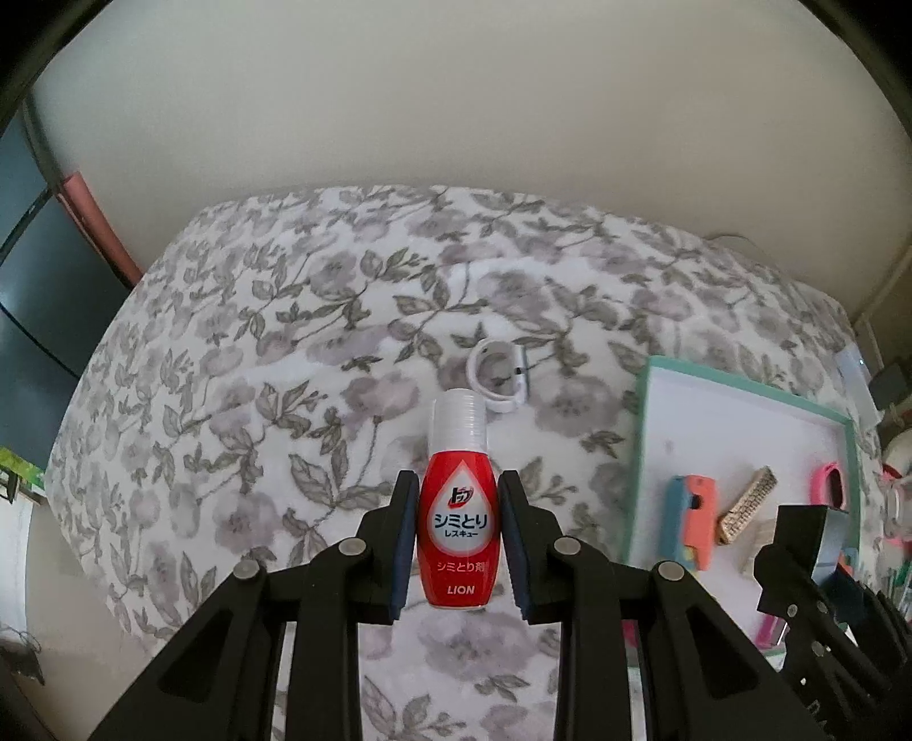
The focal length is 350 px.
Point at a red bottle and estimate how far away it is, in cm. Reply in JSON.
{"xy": [457, 505], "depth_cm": 10.6}
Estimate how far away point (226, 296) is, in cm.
39.0
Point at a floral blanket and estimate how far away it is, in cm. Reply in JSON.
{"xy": [251, 399], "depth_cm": 30.3}
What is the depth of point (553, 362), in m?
0.29
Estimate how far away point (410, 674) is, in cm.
18.7
